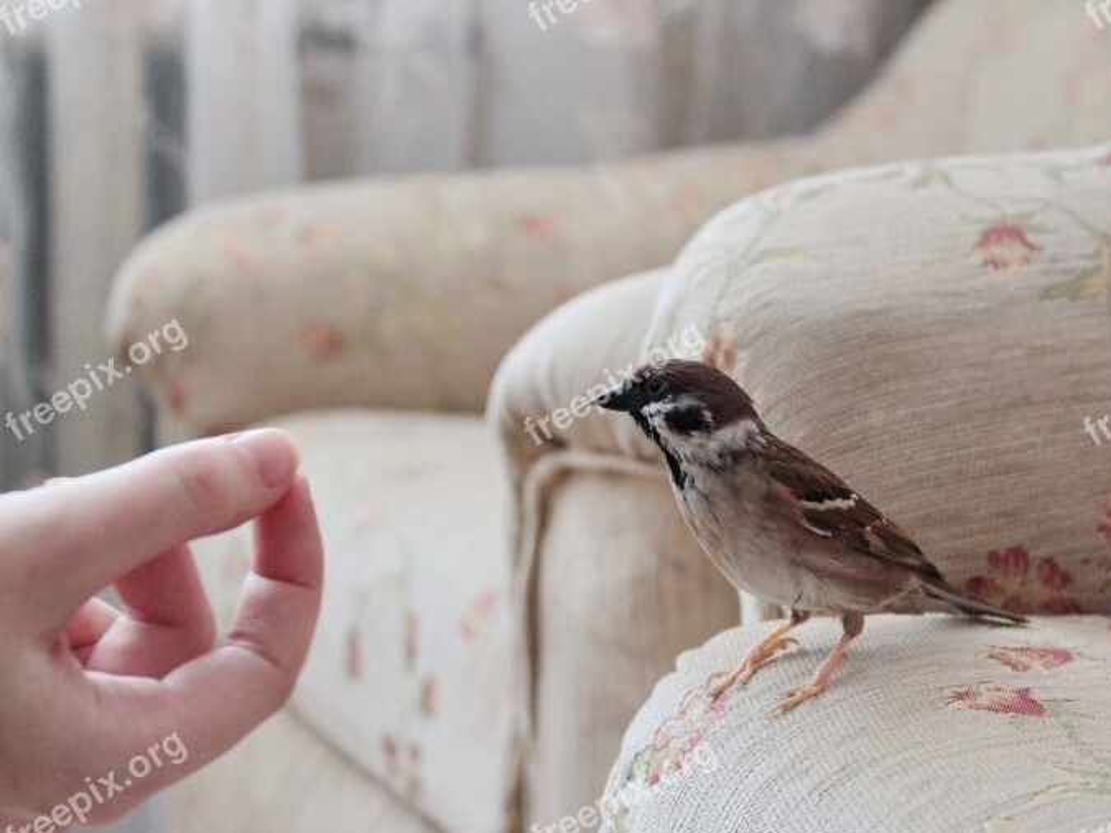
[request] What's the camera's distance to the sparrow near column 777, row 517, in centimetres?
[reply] 65.3 cm
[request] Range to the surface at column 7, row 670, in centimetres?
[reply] 59.7 cm
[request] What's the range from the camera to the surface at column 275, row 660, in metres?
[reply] 0.676 m
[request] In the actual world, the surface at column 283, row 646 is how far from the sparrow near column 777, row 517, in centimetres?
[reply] 15.9 cm
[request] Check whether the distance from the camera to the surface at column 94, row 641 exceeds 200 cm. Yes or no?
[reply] no
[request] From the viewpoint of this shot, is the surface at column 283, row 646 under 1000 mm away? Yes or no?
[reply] yes
